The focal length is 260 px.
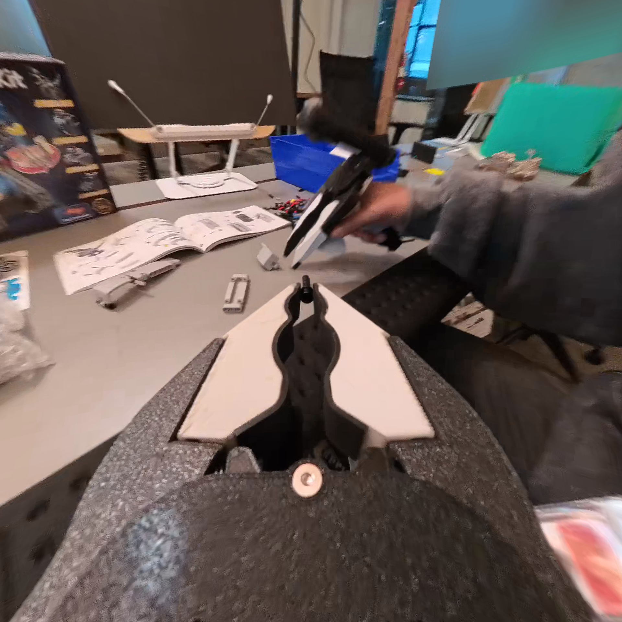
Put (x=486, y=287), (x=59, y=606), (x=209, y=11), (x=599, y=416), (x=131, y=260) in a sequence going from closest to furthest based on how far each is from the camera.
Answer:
(x=59, y=606) < (x=599, y=416) < (x=486, y=287) < (x=131, y=260) < (x=209, y=11)

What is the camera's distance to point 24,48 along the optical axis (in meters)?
2.37

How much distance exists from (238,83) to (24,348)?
2.026ft

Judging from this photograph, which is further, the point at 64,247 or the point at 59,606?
the point at 64,247

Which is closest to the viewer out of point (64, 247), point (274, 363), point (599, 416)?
point (274, 363)

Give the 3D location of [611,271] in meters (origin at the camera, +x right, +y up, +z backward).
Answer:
(0.295, 0.038, -0.256)

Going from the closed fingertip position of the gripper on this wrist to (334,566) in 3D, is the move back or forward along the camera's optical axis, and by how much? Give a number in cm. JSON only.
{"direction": "back", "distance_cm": 11.1}

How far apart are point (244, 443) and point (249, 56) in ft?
2.50

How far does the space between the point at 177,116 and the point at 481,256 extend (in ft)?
1.98

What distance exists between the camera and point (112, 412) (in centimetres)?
22.2

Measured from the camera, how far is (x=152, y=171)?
183.1 cm

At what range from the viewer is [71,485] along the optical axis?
0.539ft

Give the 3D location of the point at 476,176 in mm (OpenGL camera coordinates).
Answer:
(195, 159, -307)

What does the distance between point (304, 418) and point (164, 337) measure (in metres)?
0.19

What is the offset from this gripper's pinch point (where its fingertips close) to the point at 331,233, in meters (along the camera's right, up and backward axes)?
(0.027, 0.087, -0.189)

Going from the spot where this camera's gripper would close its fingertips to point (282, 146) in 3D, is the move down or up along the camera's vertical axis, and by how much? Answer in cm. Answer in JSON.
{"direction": "up", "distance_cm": 41.3}

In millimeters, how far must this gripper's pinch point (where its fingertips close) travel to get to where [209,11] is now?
690

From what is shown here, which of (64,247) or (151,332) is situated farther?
(64,247)

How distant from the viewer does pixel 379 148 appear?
320mm

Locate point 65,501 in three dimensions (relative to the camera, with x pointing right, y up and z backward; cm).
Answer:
(-14.9, -11.5, -15.8)

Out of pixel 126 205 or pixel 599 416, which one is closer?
pixel 599 416

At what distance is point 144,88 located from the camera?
1.581 ft

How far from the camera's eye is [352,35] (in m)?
4.40

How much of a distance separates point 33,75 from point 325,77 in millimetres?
1598

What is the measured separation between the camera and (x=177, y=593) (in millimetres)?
38

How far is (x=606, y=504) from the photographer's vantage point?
177mm

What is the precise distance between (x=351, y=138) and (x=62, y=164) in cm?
47.5
